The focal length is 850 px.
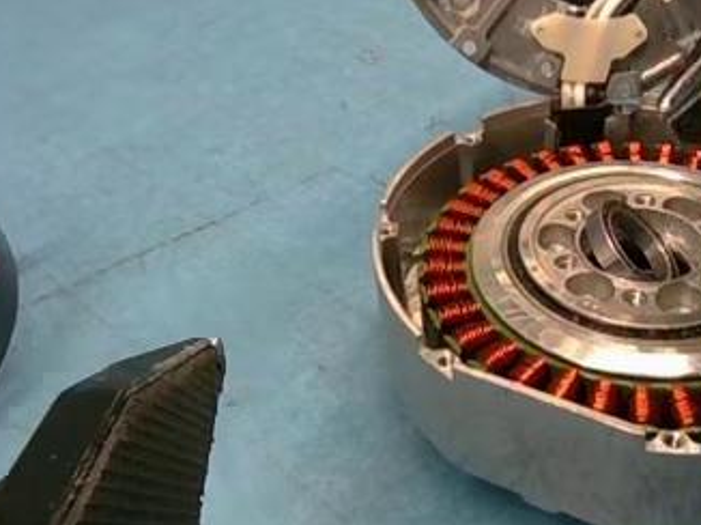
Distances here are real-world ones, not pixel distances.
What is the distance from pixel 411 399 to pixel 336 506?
0.080ft

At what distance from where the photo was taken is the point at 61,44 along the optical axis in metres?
0.308

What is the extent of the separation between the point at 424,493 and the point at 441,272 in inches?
1.50

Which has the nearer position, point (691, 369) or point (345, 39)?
point (691, 369)

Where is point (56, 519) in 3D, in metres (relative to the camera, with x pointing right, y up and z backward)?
(-0.023, -0.020, -0.069)

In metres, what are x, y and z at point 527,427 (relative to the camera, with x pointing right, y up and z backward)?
(0.025, -0.023, -0.117)

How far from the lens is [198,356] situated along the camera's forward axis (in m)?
0.099

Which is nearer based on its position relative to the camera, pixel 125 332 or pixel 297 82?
pixel 125 332

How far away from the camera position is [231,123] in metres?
0.249

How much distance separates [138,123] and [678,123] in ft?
0.569

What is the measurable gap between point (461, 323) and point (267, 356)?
52 mm

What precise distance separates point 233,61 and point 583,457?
203mm

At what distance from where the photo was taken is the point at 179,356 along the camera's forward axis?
96mm

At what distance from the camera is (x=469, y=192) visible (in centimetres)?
16.6

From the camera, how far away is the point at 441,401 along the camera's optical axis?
5.03 inches

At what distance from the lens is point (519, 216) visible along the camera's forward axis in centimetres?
15.5

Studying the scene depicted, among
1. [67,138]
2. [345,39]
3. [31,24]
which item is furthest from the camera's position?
[31,24]

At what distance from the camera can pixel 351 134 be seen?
0.778ft

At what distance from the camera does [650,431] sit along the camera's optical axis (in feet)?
0.375

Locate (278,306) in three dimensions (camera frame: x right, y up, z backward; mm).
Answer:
(-15, -10, -187)

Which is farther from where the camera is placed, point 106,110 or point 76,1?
point 76,1

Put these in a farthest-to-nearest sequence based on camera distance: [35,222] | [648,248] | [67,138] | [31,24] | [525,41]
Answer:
[31,24] > [67,138] > [35,222] > [525,41] > [648,248]

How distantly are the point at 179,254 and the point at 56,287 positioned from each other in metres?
0.028
